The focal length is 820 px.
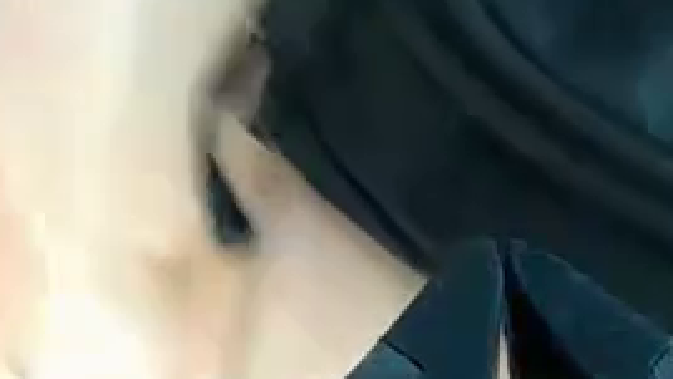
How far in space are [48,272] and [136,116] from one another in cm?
5.2

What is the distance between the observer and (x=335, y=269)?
9.57 inches

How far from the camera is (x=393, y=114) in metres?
0.205

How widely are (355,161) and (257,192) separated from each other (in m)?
0.046

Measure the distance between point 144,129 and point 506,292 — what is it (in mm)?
182

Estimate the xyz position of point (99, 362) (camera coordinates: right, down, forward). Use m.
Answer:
(-0.061, 0.045, 0.226)

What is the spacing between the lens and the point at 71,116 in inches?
9.88

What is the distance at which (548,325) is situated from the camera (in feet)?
0.257

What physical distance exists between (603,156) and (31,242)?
155 millimetres

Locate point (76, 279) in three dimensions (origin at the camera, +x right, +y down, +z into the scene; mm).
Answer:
(-69, 24, 233)

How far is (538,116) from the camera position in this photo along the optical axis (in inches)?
7.33

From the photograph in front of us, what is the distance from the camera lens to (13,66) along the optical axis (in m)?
0.254

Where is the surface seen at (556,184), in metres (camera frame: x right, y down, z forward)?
(0.052, -0.001, 0.189)

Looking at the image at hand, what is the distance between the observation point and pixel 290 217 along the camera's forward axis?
24.7 centimetres

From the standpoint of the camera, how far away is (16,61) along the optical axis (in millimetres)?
255

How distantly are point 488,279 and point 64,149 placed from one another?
7.27 inches

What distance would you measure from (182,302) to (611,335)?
6.92 inches

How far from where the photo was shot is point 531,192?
192mm
